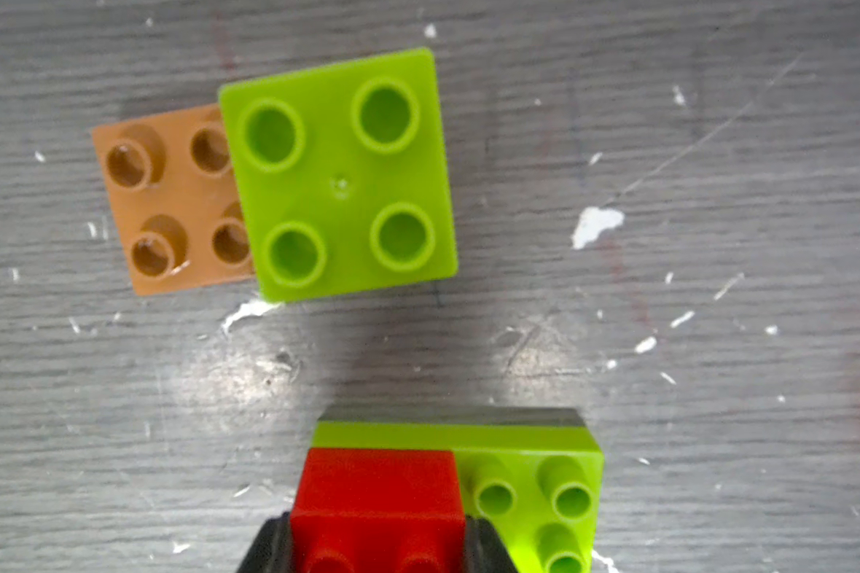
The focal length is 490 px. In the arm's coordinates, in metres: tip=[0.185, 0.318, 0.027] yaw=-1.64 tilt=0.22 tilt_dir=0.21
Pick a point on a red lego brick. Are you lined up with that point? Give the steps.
Red lego brick: pixel (378, 505)
Going straight down, the gripper lands at: (397, 542)
Error right in the picture ≈ -0.003 m
Error up in the picture ≈ 0.013 m
Picture right, in the arm's axes = (cos(yaw), sin(yaw)) = (cos(-1.64), sin(-1.64)) = (-0.069, -0.998)
Picture up, in the arm's axes = (-sin(yaw), cos(yaw)) = (0.998, -0.069)
Move = error right · picture right + error up · picture up = -0.003 · (-0.069, -0.998) + 0.013 · (0.998, -0.069) = (0.013, 0.002) m
Goal = tip + move = (0.185, 0.318) + (0.013, 0.002) = (0.198, 0.320) m
Distance to move = √(0.013² + 0.002²) = 0.013 m
Lined up (within 0.02 m)? 0.013 < 0.02, so yes
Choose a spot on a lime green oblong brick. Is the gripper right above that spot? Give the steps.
Lime green oblong brick: pixel (535, 488)
Going straight down, the gripper lands at: (397, 542)
Error right in the picture ≈ 0.028 m
Error up in the picture ≈ 0.005 m
Picture right, in the arm's axes = (cos(yaw), sin(yaw)) = (cos(-1.64), sin(-1.64)) = (-0.069, -0.998)
Picture up, in the arm's axes = (-sin(yaw), cos(yaw)) = (0.998, -0.069)
Move = error right · picture right + error up · picture up = 0.028 · (-0.069, -0.998) + 0.005 · (0.998, -0.069) = (0.003, -0.028) m
Goal = tip + move = (0.185, 0.318) + (0.003, -0.028) = (0.188, 0.290) m
Distance to move = √(0.003² + (-0.028)²) = 0.028 m
Lined up (within 0.02 m)? 0.028 ≥ 0.02, so no
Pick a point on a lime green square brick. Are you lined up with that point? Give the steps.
Lime green square brick: pixel (338, 175)
Going straight down, the gripper lands at: (397, 542)
Error right in the picture ≈ -0.008 m
Error up in the picture ≈ 0.067 m
Picture right, in the arm's axes = (cos(yaw), sin(yaw)) = (cos(-1.64), sin(-1.64)) = (-0.069, -0.998)
Picture up, in the arm's axes = (-sin(yaw), cos(yaw)) = (0.998, -0.069)
Move = error right · picture right + error up · picture up = -0.008 · (-0.069, -0.998) + 0.067 · (0.998, -0.069) = (0.067, 0.003) m
Goal = tip + move = (0.185, 0.318) + (0.067, 0.003) = (0.252, 0.321) m
Distance to move = √(0.067² + 0.003²) = 0.067 m
Lined up (within 0.02 m)? 0.067 ≥ 0.02, so no
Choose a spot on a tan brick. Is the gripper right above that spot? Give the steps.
Tan brick: pixel (167, 203)
Going straight down, the gripper lands at: (397, 542)
Error right in the picture ≈ -0.043 m
Error up in the picture ≈ 0.060 m
Picture right, in the arm's axes = (cos(yaw), sin(yaw)) = (cos(-1.64), sin(-1.64)) = (-0.069, -0.998)
Picture up, in the arm's axes = (-sin(yaw), cos(yaw)) = (0.998, -0.069)
Move = error right · picture right + error up · picture up = -0.043 · (-0.069, -0.998) + 0.060 · (0.998, -0.069) = (0.063, 0.039) m
Goal = tip + move = (0.185, 0.318) + (0.063, 0.039) = (0.248, 0.357) m
Distance to move = √(0.063² + 0.039²) = 0.074 m
Lined up (within 0.02 m)? 0.074 ≥ 0.02, so no
